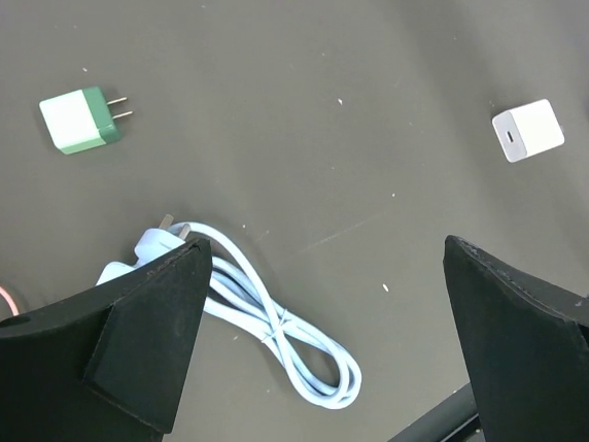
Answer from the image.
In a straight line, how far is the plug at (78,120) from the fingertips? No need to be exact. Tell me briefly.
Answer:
The fingertips are 26 centimetres from the plug at (78,120).
